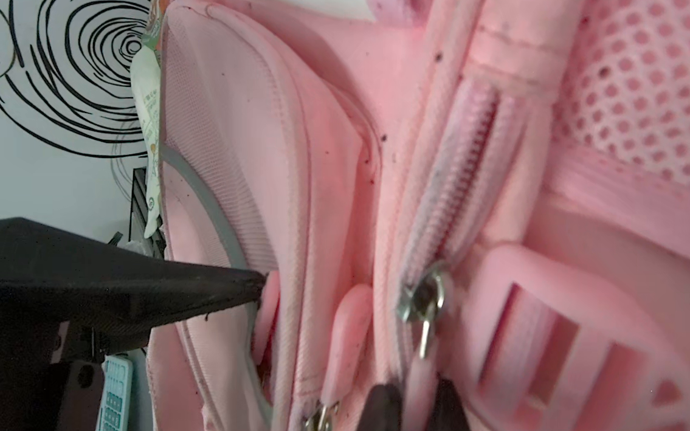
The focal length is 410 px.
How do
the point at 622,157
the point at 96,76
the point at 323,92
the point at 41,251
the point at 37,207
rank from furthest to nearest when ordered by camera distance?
the point at 37,207 > the point at 96,76 > the point at 41,251 > the point at 323,92 > the point at 622,157

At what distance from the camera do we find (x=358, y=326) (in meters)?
0.107

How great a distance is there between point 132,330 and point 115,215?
26.09 inches

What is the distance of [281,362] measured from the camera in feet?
0.383

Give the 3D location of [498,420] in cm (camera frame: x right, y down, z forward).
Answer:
(3.0, 3.6, 7.8)

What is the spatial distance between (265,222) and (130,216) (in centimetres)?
70.9

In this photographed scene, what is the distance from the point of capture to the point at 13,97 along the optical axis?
2.039ft

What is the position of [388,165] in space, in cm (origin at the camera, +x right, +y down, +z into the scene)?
(1.0, -1.1, 9.0)

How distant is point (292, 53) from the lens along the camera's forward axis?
113 millimetres

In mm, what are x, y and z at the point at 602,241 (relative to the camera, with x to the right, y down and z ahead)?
(44, 4, 64)

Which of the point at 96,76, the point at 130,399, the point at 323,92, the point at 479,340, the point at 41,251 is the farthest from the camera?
the point at 130,399

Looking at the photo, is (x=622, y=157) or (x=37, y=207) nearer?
(x=622, y=157)

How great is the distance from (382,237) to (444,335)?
0.023 metres

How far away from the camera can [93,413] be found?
0.177 meters

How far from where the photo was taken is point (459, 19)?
0.058 meters

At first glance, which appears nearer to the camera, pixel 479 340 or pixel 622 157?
pixel 622 157

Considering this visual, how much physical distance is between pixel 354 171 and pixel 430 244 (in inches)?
1.24

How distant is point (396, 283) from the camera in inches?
3.38

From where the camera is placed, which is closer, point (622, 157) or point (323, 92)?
point (622, 157)

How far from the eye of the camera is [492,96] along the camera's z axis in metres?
0.059

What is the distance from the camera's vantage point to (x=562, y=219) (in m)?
0.067
